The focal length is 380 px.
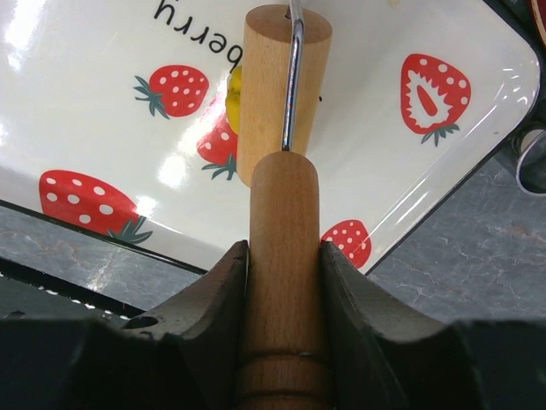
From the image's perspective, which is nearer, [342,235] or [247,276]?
[247,276]

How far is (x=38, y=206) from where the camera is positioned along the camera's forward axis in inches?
10.54

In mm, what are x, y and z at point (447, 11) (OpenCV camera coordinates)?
(101, -112, 215)

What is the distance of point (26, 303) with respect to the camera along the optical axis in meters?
0.337

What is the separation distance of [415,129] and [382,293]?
0.199m

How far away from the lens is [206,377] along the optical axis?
0.200 feet

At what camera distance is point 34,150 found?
24.9cm

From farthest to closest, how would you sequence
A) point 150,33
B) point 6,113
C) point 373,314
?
point 6,113 → point 150,33 → point 373,314

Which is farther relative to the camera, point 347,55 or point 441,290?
point 441,290

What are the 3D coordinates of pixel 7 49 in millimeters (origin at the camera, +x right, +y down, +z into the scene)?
(-145, -84, 212)

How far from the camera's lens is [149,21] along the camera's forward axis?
0.681 ft

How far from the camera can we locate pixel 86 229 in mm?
280

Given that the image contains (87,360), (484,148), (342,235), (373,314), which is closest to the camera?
(87,360)

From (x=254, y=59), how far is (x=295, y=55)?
0.021 metres

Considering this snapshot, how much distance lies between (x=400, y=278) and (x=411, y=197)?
100 millimetres

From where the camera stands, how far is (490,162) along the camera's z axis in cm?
28.8

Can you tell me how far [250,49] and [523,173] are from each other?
219 millimetres

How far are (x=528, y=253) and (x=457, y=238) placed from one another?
0.275 ft

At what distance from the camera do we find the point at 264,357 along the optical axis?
103 mm

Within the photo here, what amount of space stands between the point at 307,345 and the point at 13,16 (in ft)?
0.726

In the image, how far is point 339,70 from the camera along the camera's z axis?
0.232 meters

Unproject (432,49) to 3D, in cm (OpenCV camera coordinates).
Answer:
(9.8, -9.5, 22.8)
